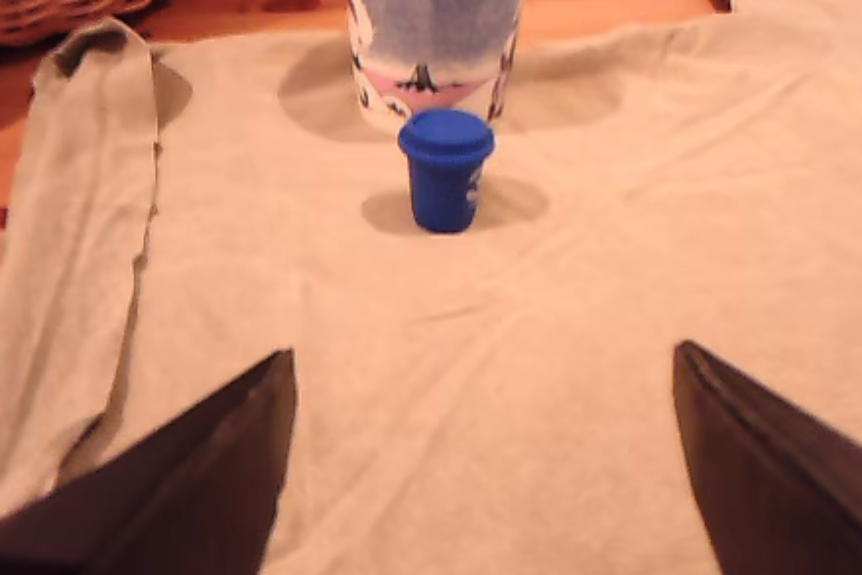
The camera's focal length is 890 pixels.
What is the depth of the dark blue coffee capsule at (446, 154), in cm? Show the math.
Physical span: about 4.7 cm
Edges: (446, 109), (446, 233)
Apparent span = 233 - 109 = 124 px
Distance = focal length * physical span / apparent span = 890 * 4.7 / 124 = 33.7 cm
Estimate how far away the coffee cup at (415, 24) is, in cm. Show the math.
Physical span: about 7.4 cm
Edges: (349, 29), (520, 17)
Apparent span = sqrt((520 - 349)^2 + (29 - 17)^2) = 171 px
Distance = focal length * physical span / apparent span = 890 * 7.4 / 171 = 38.5 cm
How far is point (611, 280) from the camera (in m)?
0.321
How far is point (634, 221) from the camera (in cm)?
35.5
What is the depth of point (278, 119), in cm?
40.5
